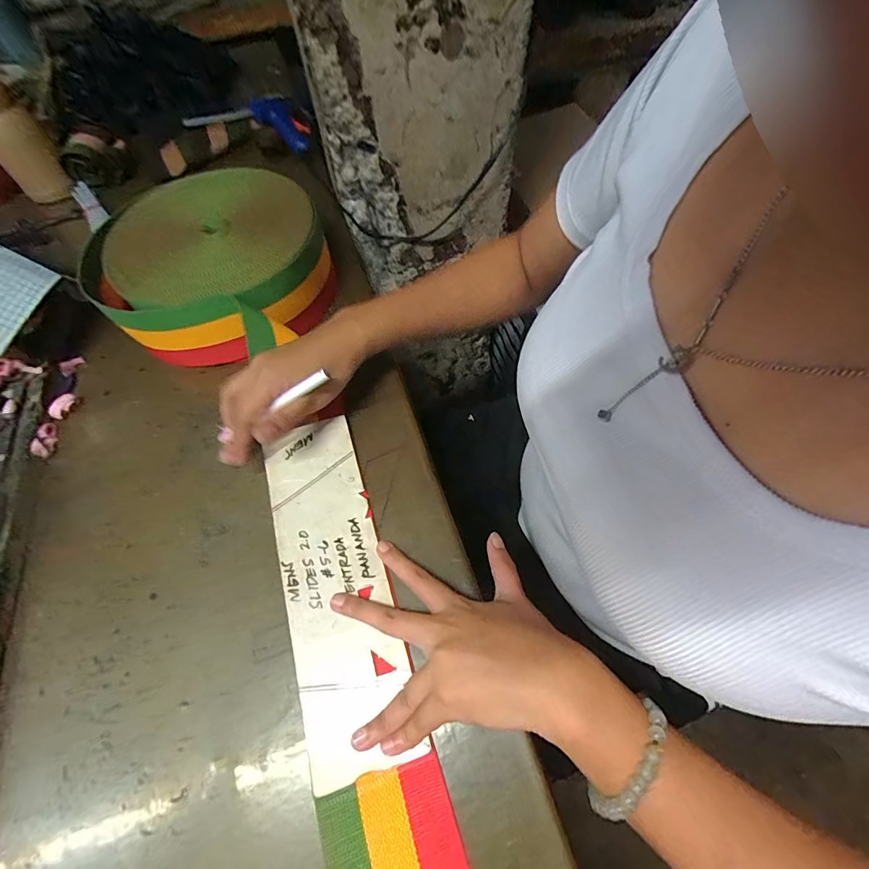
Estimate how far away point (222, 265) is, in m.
0.396
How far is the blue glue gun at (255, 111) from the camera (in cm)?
59.2
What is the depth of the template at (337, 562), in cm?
31.8
